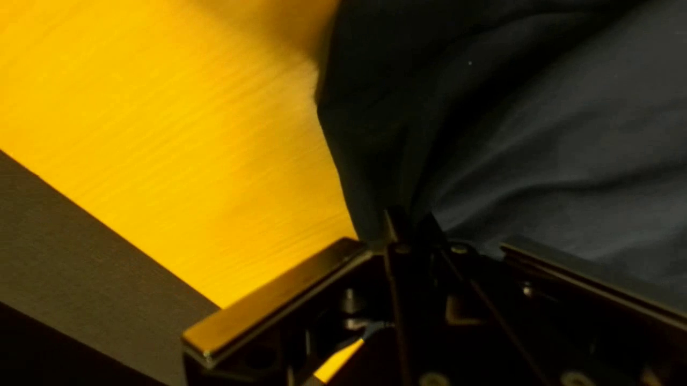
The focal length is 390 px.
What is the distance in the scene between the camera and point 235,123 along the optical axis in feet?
0.729

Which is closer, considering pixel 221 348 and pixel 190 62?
pixel 221 348

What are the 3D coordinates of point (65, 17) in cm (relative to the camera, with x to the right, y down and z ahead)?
(-12.9, -8.2, 18.3)

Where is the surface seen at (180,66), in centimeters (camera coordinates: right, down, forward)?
(-8.3, -6.5, 20.1)

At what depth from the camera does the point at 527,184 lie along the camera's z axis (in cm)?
21.8

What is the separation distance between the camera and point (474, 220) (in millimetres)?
216

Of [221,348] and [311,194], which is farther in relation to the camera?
[311,194]

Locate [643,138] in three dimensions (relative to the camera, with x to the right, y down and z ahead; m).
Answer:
(0.173, -0.032, 0.227)

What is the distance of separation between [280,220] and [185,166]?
70 mm

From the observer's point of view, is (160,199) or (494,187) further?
(160,199)

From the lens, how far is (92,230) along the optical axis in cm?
127.8

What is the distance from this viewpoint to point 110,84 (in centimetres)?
20.4

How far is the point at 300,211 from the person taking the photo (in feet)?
0.870

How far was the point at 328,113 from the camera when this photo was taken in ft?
0.712

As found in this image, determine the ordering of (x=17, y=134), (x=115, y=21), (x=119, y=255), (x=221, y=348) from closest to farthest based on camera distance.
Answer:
1. (x=221, y=348)
2. (x=115, y=21)
3. (x=17, y=134)
4. (x=119, y=255)

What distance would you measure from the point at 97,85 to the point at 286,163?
10.7cm

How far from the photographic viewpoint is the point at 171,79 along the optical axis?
0.670ft

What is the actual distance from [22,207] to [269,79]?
138.1 centimetres

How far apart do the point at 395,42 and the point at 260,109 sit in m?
0.080

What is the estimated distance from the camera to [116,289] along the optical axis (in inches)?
57.23

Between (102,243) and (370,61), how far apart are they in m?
1.395

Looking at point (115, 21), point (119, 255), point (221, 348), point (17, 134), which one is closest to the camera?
point (221, 348)

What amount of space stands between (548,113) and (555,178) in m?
0.039
